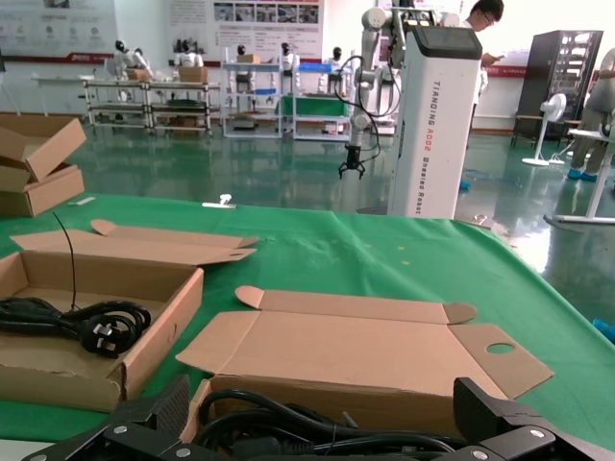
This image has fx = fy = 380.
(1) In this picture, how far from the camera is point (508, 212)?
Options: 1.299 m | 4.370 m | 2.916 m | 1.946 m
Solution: 2.916 m
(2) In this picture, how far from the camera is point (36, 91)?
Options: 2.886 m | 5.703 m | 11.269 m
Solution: 5.703 m
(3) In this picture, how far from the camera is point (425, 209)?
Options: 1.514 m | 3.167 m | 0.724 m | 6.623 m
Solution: 1.514 m
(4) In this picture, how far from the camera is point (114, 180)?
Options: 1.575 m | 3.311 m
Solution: 3.311 m
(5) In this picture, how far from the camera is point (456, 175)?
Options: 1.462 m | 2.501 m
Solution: 1.462 m
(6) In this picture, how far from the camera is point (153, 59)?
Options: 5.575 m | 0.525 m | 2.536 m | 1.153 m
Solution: 5.575 m
